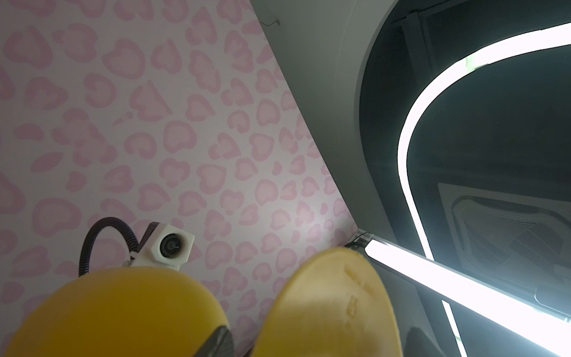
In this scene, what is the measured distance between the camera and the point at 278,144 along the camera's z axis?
80.4 centimetres

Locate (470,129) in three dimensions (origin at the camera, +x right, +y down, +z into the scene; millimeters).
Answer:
(1298, -322, 1844)

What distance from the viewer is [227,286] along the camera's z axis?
77.6cm

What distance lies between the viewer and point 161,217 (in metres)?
0.683

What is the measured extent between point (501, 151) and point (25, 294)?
2.276m

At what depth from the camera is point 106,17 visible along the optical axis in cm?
58.6

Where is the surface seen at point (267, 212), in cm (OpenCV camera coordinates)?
(-4.6, 9.0, 81.1)

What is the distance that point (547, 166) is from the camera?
5.095 ft

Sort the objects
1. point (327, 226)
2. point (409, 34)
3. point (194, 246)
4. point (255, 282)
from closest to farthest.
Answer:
point (194, 246), point (255, 282), point (327, 226), point (409, 34)

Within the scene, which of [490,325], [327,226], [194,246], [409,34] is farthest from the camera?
[409,34]

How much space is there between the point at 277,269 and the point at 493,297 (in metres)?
0.549

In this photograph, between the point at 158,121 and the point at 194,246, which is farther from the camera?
the point at 194,246

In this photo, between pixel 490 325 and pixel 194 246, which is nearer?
pixel 490 325

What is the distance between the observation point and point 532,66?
4.618ft

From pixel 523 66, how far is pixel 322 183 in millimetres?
1456

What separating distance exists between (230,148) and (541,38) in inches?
54.59

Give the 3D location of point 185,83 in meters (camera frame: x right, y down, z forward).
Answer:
(-0.221, -0.199, 0.668)

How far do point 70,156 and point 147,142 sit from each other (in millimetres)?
132

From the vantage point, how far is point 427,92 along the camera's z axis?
1675 mm

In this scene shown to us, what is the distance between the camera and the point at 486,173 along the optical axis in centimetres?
188.2

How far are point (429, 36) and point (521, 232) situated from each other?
147.5 cm

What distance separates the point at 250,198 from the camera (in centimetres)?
78.2

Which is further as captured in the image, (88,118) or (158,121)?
(158,121)
